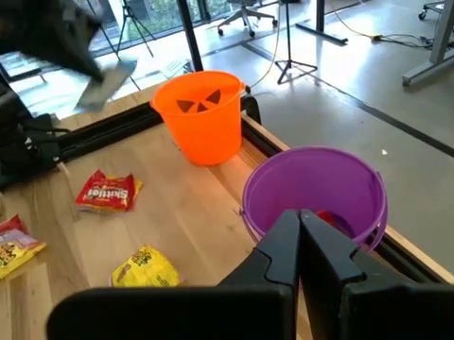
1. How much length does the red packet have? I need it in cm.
8.1
